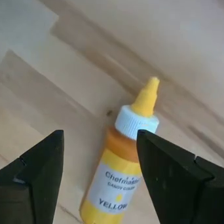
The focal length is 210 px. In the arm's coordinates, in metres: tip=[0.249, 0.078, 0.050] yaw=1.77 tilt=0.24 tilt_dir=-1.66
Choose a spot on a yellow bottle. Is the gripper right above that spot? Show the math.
Yellow bottle: at (120, 160)
Spot straight below the gripper: (116, 107)
Gap right in the picture ≈ 0.007 m
Gap up in the picture ≈ -0.027 m
Picture right, in the arm's axes = (cos(yaw), sin(yaw)) = (cos(1.77), sin(1.77)) = (-0.198, 0.980)
Picture up, in the arm's axes = (-sin(yaw), cos(yaw)) = (-0.980, -0.198)
Move = gap right · picture right + gap up · picture up = 0.007 · (-0.198, 0.980) + (-0.027) · (-0.980, -0.198) = (0.025, 0.012) m
Goal = tip + move = (0.249, 0.078) + (0.025, 0.012) = (0.274, 0.090) m
Length of the move = √(0.025² + 0.012²) = 0.028 m
Lined up (within 0.02 m)? 0.028 ≥ 0.02, so no
